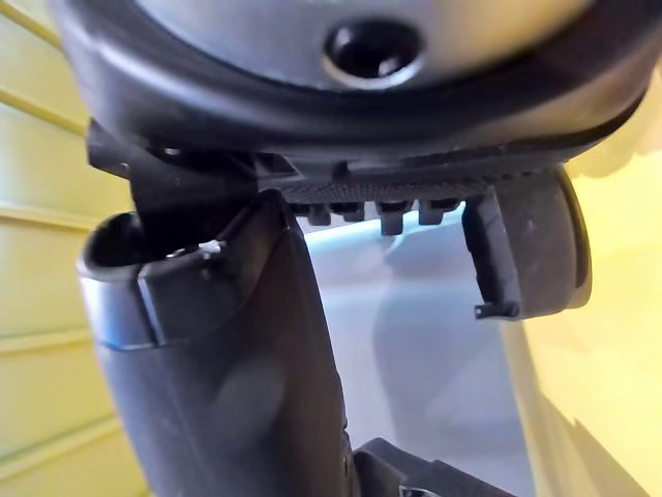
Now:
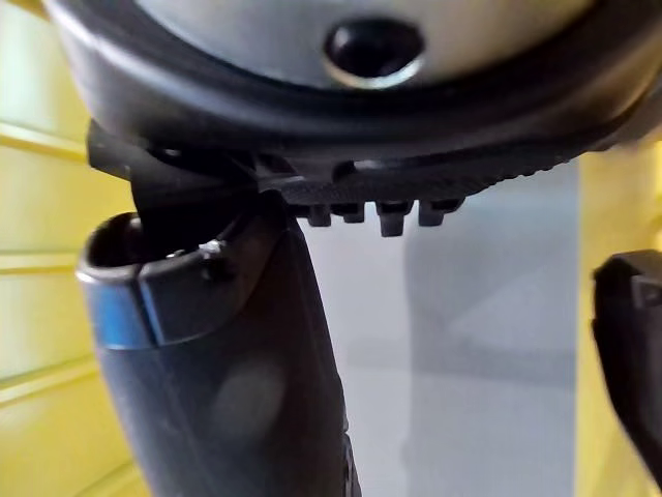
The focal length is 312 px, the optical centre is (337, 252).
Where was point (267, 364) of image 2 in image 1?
on the gripper
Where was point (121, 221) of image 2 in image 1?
on the gripper
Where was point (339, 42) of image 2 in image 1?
on the gripper
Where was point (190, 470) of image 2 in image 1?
moved
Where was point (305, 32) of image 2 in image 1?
on the gripper
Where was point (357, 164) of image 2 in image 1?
on the gripper
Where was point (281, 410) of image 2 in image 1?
on the gripper
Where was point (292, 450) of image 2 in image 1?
on the gripper
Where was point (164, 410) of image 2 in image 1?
on the gripper
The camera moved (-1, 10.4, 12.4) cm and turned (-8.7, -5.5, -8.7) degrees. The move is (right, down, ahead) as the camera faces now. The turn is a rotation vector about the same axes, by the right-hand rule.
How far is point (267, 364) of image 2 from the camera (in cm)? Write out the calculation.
Same point in image 1: it moves with the camera, so can't triangulate
Depth by eye ≈ 6.6 cm
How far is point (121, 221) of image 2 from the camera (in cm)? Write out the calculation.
Same point in image 1: it moves with the camera, so can't triangulate
Depth by eye ≈ 6.4 cm
